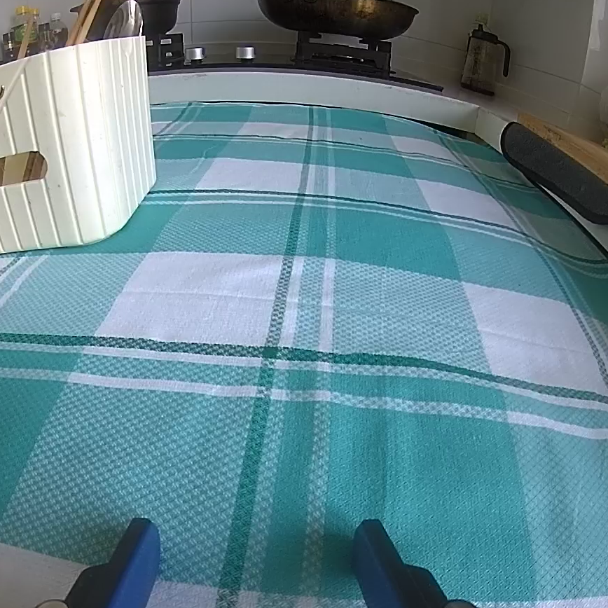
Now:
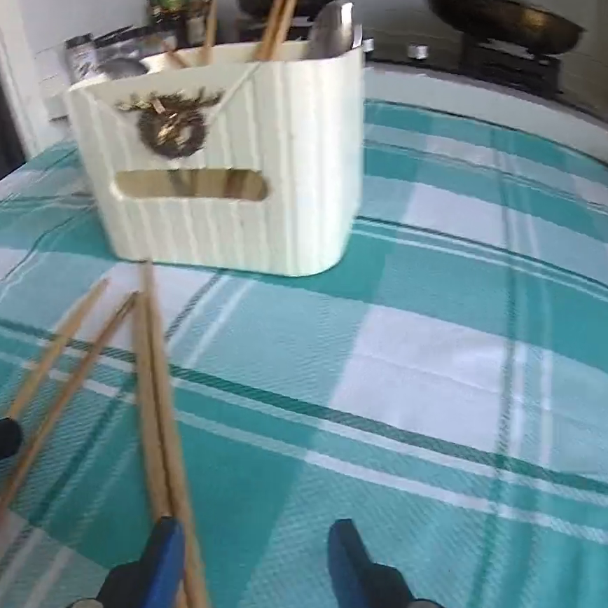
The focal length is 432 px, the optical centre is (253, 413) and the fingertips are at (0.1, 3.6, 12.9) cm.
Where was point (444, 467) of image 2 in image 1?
[207, 365]
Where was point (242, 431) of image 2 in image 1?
[16, 369]
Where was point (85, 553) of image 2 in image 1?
out of view
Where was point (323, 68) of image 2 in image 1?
[84, 50]
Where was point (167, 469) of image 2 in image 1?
out of view
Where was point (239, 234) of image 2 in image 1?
[30, 213]
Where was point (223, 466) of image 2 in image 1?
out of view
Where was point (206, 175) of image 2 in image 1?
[6, 167]
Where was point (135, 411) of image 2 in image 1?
out of view
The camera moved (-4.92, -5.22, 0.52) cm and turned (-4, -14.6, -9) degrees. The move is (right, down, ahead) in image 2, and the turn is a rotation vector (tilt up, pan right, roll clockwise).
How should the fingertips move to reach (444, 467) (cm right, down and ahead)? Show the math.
Same point in image 1: (207, 365)
Lens distortion: noticeable, but triangulation still works here
Corrected for the turn = (207, 365) rotated by (4, 14.6, 9) degrees = (328, 336)
Shift in y = 336 - 467 = -131 px
Pixels from centre = 336 - 413 = -77 px
Depth = (focal length * move down - pixels from centre * move ahead) / shift = (432 * (-5.22) - (-77) * 0.52) / (-131) = (-2255.04 - (-40.04)) / (-131) = -2215 / (-131) = 16.9 cm
Right of the camera ~ 8.1 cm
Down from the camera ~ 2.3 cm
From the fingertips = (right, down, depth) - fingertips = (8.1, 2.3, 16.9) - (0.1, 3.6, 12.9) = (8.0, -1.3, 4.0) cm
Would closing now pinch that exact spot? no
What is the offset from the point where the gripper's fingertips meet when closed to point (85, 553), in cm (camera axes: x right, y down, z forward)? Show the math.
Same point in image 1: out of view, so can't triangulate
Depth ~ 15.5 cm
Right of the camera ~ -6.7 cm
Down from the camera ~ 5.5 cm
From the fingertips = (right, down, depth) - fingertips = (-6.7, 5.5, 15.5) - (0.1, 3.6, 12.9) = (-6.8, 1.9, 2.6) cm
Would closing now pinch that exact spot? no
